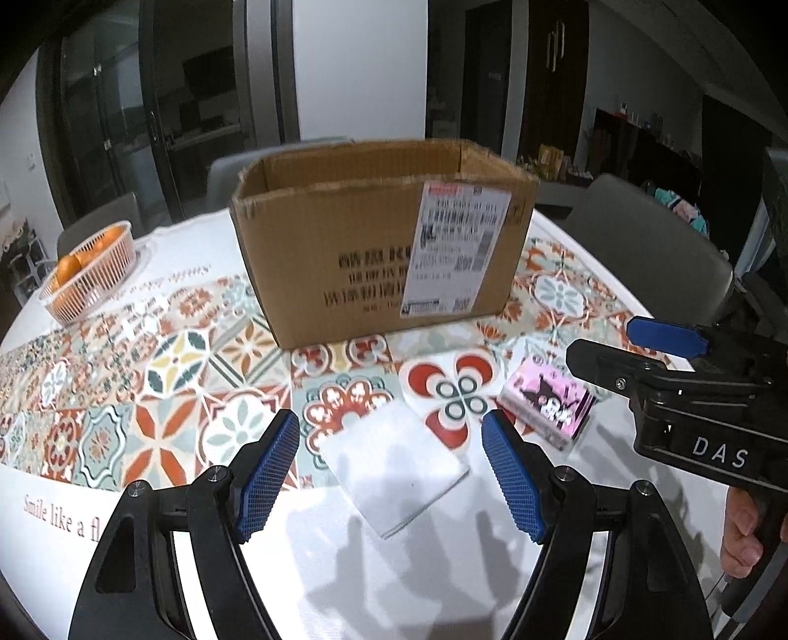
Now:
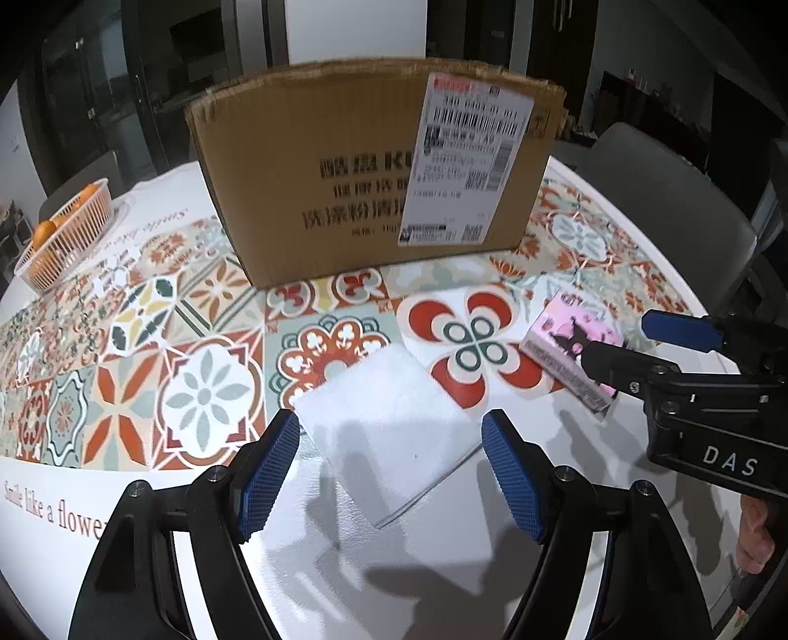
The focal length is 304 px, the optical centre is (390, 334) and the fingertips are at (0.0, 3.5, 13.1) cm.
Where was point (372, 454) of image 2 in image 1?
[379, 482]
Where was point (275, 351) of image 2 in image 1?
[301, 403]
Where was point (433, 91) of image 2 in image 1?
[427, 197]
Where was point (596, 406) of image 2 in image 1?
[560, 445]
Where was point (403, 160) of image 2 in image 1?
[403, 253]
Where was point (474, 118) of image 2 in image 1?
[461, 214]
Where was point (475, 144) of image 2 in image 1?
[462, 235]
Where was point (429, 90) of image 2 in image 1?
[424, 196]
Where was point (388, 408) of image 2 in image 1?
[391, 448]
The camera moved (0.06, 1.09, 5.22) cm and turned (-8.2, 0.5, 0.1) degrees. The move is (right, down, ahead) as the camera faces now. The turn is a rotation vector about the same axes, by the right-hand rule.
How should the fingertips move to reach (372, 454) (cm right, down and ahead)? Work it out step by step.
In image 1: (379, 482)
Lens distortion: too large to triangulate
Estimated depth ≈ 14.8 cm
Right of the camera ≈ -0.9 cm
Down from the camera ≈ 6.2 cm
From the fingertips = (right, down, depth) - fingertips = (-0.9, 6.2, 14.8) - (0.0, 3.5, 13.1) = (-0.9, 2.7, 1.7) cm
Between the fingers? no
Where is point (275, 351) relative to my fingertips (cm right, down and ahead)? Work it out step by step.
In image 1: (301, 403)
Lens distortion: small
Corrected for the turn = (301, 403) rotated by (8.2, -0.5, -0.1) degrees = (300, 359)
Parallax in x = 300 - 275 = 25 px
Pixels from centre = 300 - 390 = -90 px
Depth = (focal length · move right - pixels from centre · move ahead) / parallax = (304 · 0.06 - (-90) · 5.22) / 25 = (18.24 - (-469.8)) / 25 = 488.04 / 25 = 19.5 cm
Right of the camera ≈ -7.8 cm
Down from the camera ≈ 1.1 cm
From the fingertips = (right, down, depth) - fingertips = (-7.8, 1.1, 19.5) - (0.0, 3.5, 13.1) = (-7.8, -2.4, 6.4) cm
Between the fingers? no
